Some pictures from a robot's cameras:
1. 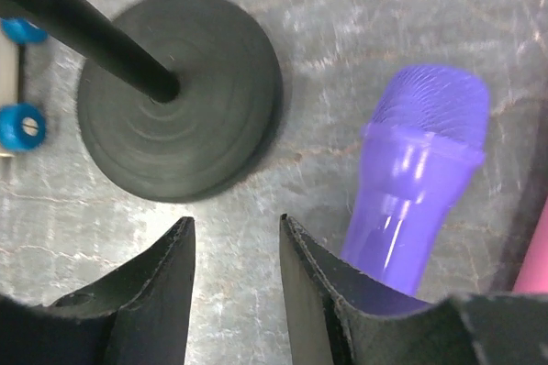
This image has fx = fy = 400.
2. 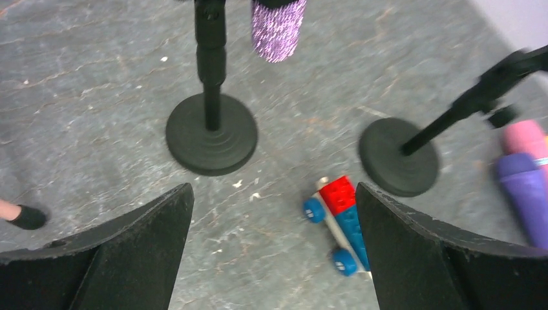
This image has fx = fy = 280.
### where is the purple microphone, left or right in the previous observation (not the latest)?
right

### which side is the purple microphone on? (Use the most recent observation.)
right

